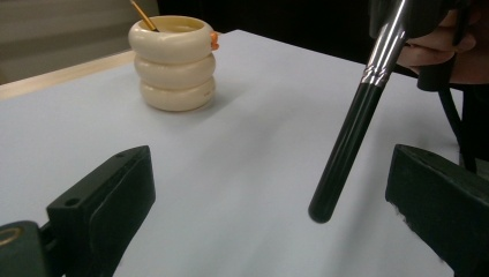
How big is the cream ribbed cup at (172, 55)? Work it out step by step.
Physical span ≈ 12.9 cm
Endpoints: (172, 16), (172, 110)
Span in pixels = 110 - 16 = 94 px
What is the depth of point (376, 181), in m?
0.256
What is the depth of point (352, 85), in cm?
43.0
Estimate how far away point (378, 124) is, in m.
0.342
